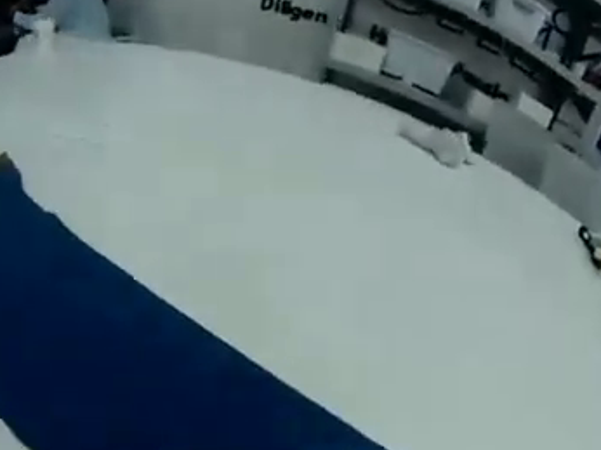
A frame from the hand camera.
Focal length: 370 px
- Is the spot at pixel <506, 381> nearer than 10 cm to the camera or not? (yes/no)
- no
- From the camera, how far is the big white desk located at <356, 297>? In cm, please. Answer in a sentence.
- From the viewpoint of this photo, the big white desk located at <356, 297> is 26.1 cm away.
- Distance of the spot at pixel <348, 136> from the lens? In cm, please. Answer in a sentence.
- The estimated depth of the spot at pixel <348, 136> from the camera is 56.4 cm.
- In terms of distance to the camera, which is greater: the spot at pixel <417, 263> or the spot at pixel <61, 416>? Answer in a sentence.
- For the spot at pixel <417, 263> versus the spot at pixel <61, 416>, the deeper object is the spot at pixel <417, 263>.
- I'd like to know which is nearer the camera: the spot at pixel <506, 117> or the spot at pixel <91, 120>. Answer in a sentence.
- Comparing the spot at pixel <506, 117> and the spot at pixel <91, 120>, the smaller distance from the camera belongs to the spot at pixel <91, 120>.
